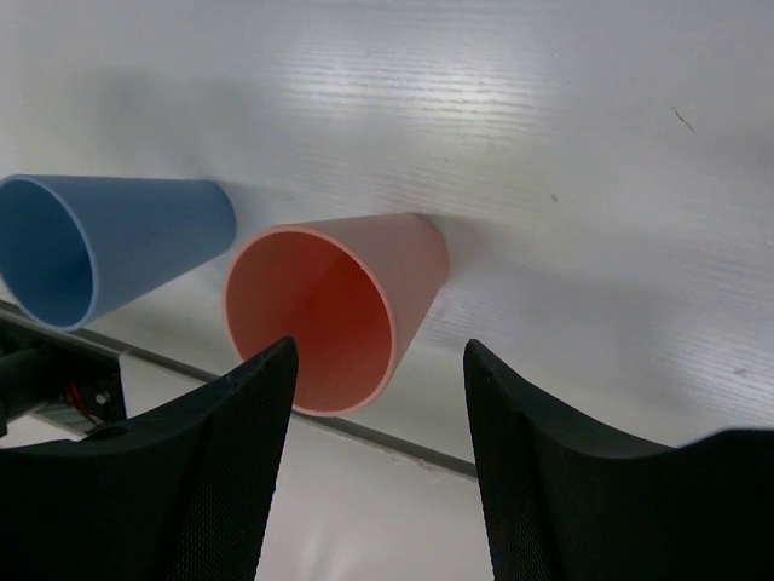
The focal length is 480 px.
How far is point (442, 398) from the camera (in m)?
0.335
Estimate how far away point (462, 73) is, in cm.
26.9
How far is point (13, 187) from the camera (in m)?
0.252
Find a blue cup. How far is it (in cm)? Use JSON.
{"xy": [87, 242], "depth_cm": 23.7}
